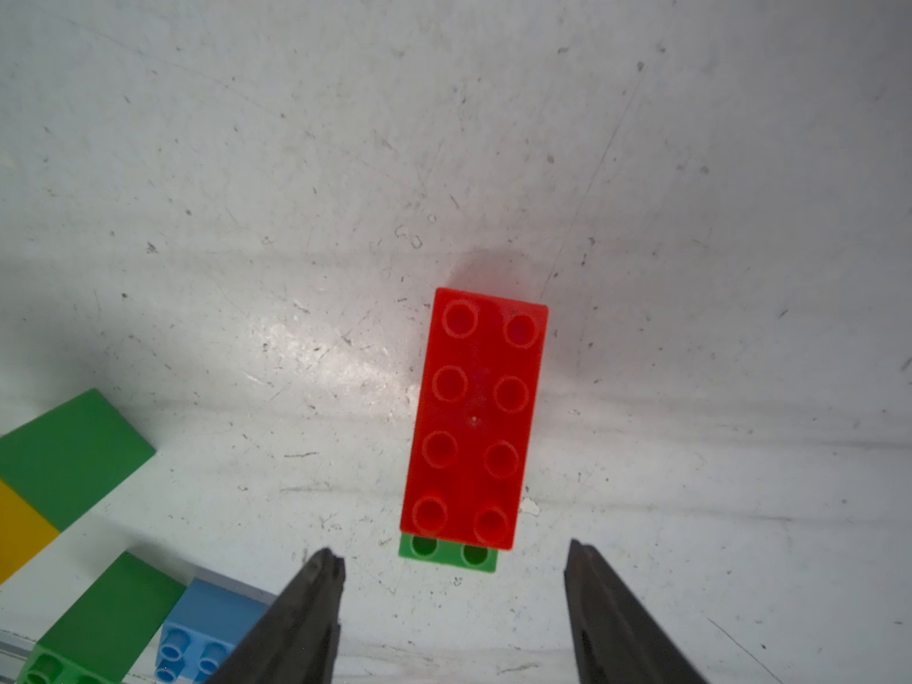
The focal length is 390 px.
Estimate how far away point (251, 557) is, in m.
0.168
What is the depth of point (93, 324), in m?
0.135
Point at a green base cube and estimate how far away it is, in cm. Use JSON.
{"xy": [439, 554], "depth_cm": 11.6}
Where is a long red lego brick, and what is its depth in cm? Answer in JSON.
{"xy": [477, 400], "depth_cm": 10.3}
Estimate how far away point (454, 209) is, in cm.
11.6
